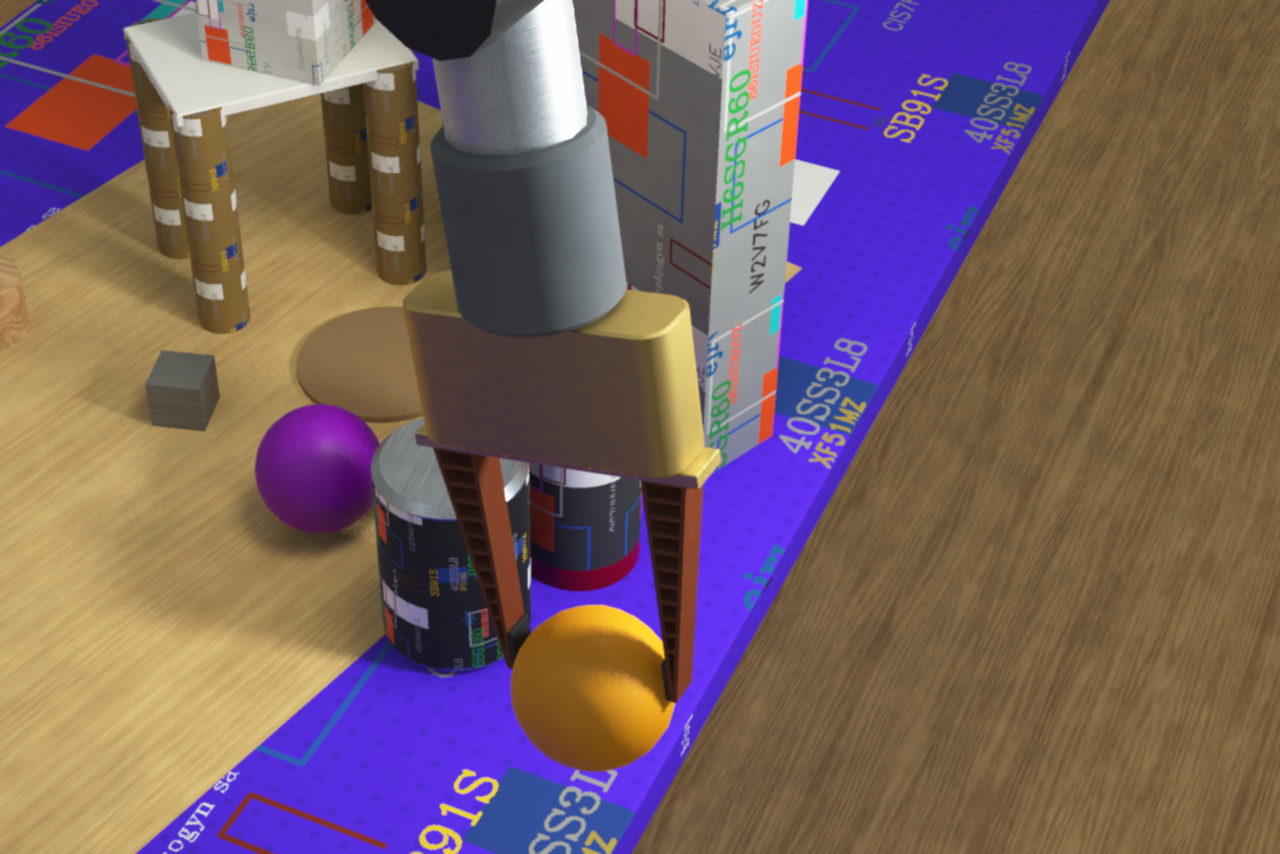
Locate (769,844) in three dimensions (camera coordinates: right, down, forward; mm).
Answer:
(129, 417, 2170)

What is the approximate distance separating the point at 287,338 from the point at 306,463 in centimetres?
18.5

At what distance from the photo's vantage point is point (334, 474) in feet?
3.59

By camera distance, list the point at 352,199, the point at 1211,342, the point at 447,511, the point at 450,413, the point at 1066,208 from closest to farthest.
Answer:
the point at 450,413 → the point at 447,511 → the point at 352,199 → the point at 1211,342 → the point at 1066,208

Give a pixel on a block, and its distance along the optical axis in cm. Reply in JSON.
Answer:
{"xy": [182, 390], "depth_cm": 117.8}

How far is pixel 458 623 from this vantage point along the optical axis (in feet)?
3.41

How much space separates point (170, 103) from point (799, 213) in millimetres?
405

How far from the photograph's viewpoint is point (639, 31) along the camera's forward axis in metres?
1.04

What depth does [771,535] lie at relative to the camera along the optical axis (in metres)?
1.14

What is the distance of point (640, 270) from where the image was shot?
1126 mm

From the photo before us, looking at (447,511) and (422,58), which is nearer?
(447,511)

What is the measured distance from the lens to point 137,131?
55.85 inches

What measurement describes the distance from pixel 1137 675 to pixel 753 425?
1294 millimetres

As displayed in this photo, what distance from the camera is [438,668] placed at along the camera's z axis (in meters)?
1.06

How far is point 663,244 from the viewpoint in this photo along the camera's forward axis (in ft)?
3.61

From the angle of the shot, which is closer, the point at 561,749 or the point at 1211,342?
the point at 561,749

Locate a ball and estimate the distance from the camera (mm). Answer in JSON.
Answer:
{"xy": [317, 468], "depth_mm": 1092}

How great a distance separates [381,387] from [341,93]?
0.638 feet

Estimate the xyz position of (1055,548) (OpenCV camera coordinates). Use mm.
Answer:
(478, 140, 2501)
